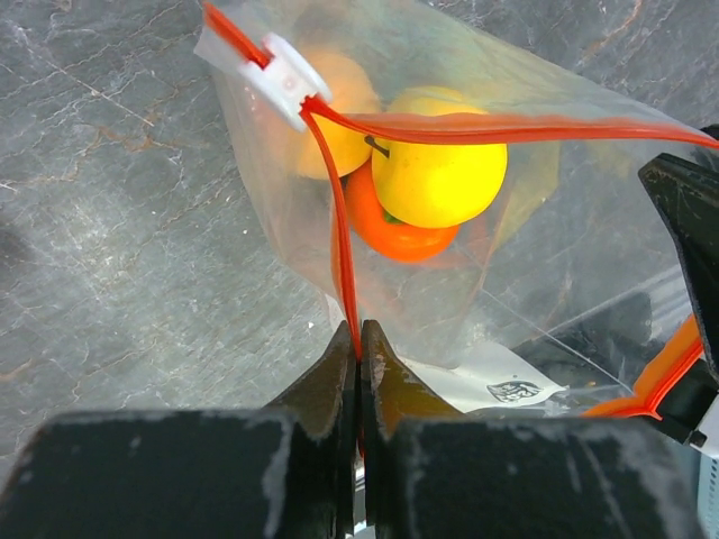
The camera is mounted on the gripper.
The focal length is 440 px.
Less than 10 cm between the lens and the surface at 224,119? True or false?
false
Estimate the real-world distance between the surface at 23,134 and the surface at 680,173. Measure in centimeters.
33.2 cm
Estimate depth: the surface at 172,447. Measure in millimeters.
32 mm
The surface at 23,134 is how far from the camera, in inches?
10.1 in
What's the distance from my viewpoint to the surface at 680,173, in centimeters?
14.5 cm
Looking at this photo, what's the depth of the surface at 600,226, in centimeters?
47.0 cm
